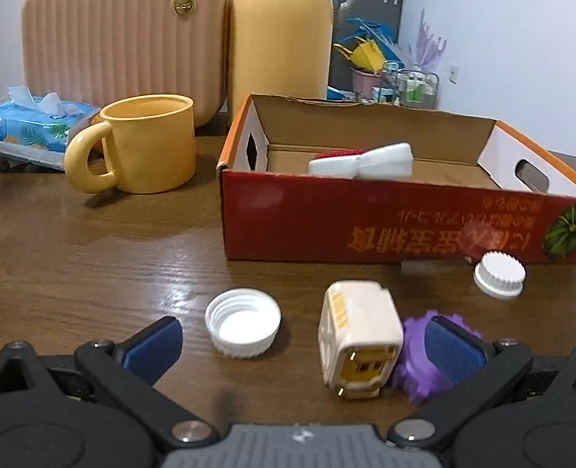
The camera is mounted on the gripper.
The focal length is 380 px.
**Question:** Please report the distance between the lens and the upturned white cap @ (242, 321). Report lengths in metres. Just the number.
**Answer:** 0.207

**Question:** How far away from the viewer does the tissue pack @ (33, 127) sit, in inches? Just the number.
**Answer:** 14.0

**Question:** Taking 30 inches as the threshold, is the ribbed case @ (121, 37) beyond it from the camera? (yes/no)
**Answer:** no

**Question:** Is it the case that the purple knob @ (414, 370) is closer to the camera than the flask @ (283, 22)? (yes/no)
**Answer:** yes

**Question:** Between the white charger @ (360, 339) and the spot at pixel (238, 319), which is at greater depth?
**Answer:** spot at pixel (238, 319)

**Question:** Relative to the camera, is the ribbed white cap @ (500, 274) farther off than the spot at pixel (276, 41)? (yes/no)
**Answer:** no

